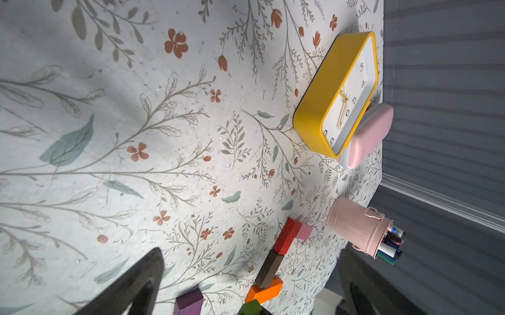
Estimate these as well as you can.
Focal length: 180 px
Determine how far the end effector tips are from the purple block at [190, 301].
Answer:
164 millimetres
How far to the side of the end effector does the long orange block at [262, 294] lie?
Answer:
17 millimetres right
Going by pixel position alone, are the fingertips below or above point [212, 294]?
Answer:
above
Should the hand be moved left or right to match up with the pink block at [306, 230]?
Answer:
right
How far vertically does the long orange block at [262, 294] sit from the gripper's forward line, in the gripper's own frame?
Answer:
253 millimetres down
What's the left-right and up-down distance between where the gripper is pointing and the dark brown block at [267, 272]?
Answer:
26 millimetres right / 210 millimetres down
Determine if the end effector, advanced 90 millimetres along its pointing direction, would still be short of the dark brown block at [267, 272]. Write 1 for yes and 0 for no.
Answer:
1
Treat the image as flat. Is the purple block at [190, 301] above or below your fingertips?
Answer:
below
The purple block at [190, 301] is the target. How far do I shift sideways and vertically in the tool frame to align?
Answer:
70 millimetres left / 140 millimetres down
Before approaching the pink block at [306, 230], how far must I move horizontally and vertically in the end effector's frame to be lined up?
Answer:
104 millimetres right / 185 millimetres down
